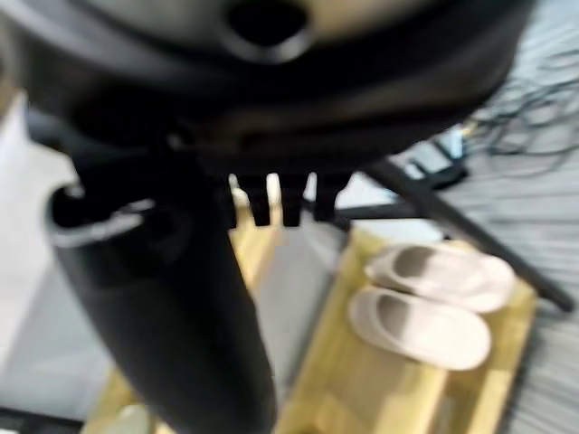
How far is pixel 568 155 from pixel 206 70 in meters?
0.909

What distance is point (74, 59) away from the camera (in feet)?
0.142

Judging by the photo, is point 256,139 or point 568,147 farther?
point 568,147

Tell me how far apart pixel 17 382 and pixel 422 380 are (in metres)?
0.669

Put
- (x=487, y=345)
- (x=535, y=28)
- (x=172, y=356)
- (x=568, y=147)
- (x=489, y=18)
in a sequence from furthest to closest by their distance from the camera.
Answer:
(x=535, y=28) > (x=568, y=147) > (x=487, y=345) > (x=172, y=356) > (x=489, y=18)

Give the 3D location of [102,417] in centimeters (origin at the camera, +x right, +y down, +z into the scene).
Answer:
(-30.8, 31.5, 45.0)

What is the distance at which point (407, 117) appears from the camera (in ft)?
0.182

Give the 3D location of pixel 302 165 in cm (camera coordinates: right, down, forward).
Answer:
(0.4, -1.6, 7.2)

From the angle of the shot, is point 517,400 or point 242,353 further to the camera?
point 517,400

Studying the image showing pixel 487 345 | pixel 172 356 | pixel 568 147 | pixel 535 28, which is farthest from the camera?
pixel 535 28

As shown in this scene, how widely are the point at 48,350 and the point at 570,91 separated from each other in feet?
4.243

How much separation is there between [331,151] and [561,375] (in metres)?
0.720

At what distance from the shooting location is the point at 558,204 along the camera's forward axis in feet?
2.011

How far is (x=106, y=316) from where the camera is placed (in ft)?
0.219

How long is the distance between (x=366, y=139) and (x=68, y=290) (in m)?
0.588

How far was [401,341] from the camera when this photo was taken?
1.541 feet

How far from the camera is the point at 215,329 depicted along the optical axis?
8.0 centimetres

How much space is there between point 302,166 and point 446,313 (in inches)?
18.06

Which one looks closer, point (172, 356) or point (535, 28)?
point (172, 356)

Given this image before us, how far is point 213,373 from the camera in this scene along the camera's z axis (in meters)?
0.086

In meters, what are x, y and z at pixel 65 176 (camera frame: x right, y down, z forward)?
(-0.376, -0.085, 0.461)

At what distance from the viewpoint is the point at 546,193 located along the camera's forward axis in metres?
0.643

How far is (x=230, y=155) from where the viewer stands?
6.3cm
